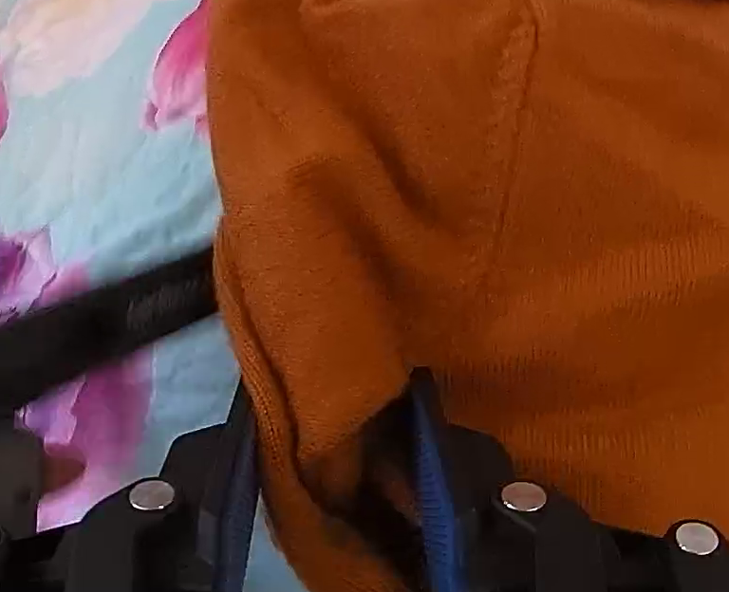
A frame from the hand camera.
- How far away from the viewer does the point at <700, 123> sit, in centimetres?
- 11.6 cm
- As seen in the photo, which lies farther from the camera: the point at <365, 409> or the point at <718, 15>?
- the point at <718, 15>
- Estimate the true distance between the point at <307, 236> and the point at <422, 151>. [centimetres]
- 2.8 cm
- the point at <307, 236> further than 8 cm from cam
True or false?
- true
